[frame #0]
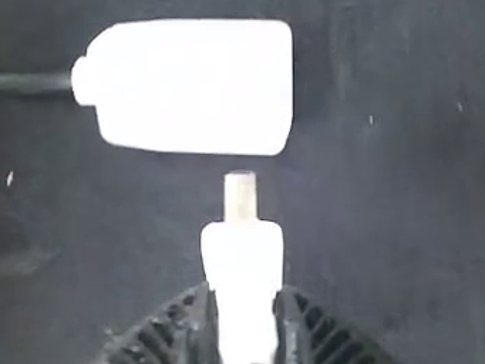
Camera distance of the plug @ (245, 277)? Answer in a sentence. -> The plug @ (245, 277) sits 5.1 inches from the camera.
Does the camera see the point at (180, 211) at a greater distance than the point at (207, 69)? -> yes
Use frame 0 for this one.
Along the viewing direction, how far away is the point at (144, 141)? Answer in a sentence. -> By my estimate, the point at (144, 141) is 6.4 inches from the camera.
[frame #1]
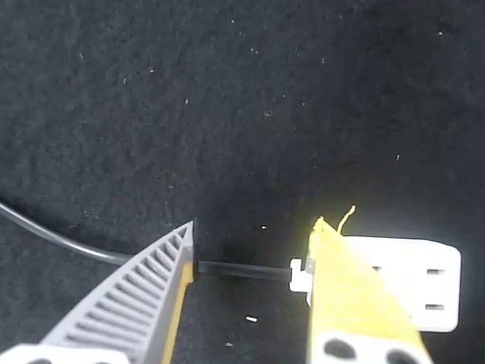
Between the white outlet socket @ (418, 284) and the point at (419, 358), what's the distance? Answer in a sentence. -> From the white outlet socket @ (418, 284) to the point at (419, 358) it is 2.4 inches.
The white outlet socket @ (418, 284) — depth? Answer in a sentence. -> The white outlet socket @ (418, 284) has a depth from the camera of 5.0 inches.
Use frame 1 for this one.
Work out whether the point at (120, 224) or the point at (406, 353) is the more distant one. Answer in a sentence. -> As for the point at (120, 224) and the point at (406, 353), the farther away is the point at (120, 224).
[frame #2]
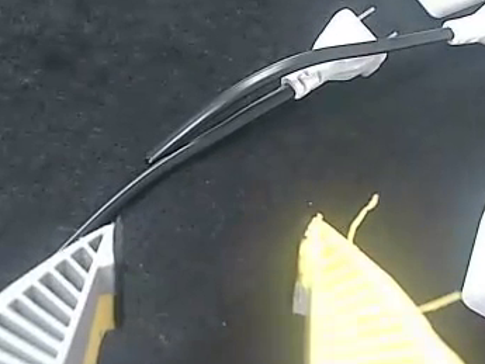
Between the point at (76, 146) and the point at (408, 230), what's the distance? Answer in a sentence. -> The point at (76, 146) and the point at (408, 230) sit about 4.3 inches from each other.
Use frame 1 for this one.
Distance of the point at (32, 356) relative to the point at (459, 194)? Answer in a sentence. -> distance from the point at (459, 194) to the point at (32, 356) is roughly 6.0 inches
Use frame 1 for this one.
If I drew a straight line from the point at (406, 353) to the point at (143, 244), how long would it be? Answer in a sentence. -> The segment joining the point at (406, 353) and the point at (143, 244) has a length of 3.8 inches.
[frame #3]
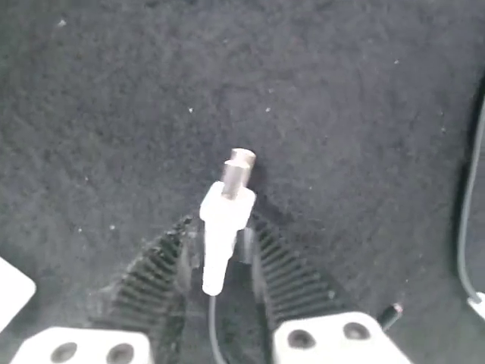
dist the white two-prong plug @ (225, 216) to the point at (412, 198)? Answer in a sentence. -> The point at (412, 198) lies at a distance from the white two-prong plug @ (225, 216) of about 2.9 inches.
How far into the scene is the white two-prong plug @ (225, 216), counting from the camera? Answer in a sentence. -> The white two-prong plug @ (225, 216) lies at roughly 4.2 inches from the camera.
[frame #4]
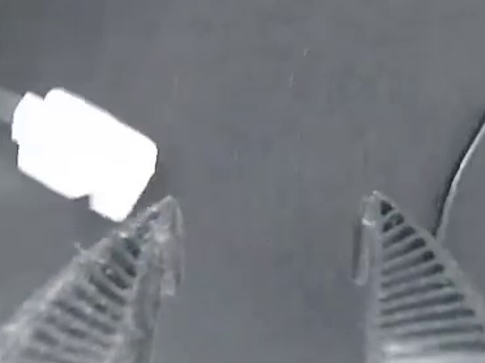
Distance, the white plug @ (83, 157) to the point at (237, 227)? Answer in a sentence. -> The point at (237, 227) lies at a distance from the white plug @ (83, 157) of about 3.0 inches.
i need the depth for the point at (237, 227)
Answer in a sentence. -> The camera sees the point at (237, 227) at a depth of 10.6 inches.
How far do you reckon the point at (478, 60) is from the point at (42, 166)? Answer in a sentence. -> In the real scene, the point at (478, 60) and the point at (42, 166) are separated by 8.0 inches, point to point.
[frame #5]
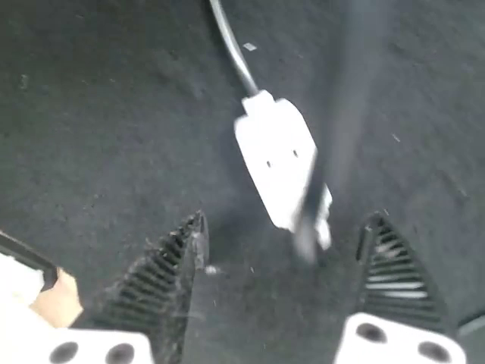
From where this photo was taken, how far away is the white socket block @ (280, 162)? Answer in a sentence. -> The estimated depth of the white socket block @ (280, 162) from the camera is 6.4 inches.
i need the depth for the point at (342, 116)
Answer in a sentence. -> The estimated depth of the point at (342, 116) from the camera is 6.2 inches.
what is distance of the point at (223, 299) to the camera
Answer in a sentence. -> The depth of the point at (223, 299) is 7.7 inches.
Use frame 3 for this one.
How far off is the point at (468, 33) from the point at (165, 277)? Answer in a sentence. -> A straight line from the point at (165, 277) to the point at (468, 33) would be 4.9 inches long.
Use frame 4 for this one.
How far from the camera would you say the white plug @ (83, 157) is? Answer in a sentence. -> The white plug @ (83, 157) lies at roughly 9.2 inches from the camera.
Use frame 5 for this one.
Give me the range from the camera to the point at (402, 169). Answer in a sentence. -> Looking through the camera, the point at (402, 169) is about 6.7 inches away.
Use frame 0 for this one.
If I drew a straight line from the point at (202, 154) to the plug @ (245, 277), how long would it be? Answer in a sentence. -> Between the point at (202, 154) and the plug @ (245, 277), the distance is 2.5 inches.
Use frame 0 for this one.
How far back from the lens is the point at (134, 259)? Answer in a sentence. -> The depth of the point at (134, 259) is 8.1 inches.
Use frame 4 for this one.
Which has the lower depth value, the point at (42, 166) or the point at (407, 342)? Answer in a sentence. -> From the camera's viewpoint, the closer of the point at (42, 166) and the point at (407, 342) is the point at (407, 342).
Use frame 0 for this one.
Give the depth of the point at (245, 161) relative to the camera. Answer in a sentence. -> The distance from the camera to the point at (245, 161) is 7.2 inches.
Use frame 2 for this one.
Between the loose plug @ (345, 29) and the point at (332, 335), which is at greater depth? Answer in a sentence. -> Of the loose plug @ (345, 29) and the point at (332, 335), the more remote from the camera is the loose plug @ (345, 29).
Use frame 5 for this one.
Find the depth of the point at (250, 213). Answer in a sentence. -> The estimated depth of the point at (250, 213) from the camera is 6.9 inches.
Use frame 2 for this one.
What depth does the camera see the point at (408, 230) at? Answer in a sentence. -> The picture puts the point at (408, 230) at a depth of 8.3 inches.
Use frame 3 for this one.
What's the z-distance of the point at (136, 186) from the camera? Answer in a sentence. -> The point at (136, 186) is at a depth of 4.7 inches.
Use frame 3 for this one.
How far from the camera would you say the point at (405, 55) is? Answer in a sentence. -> In camera coordinates, the point at (405, 55) has a depth of 4.5 inches.
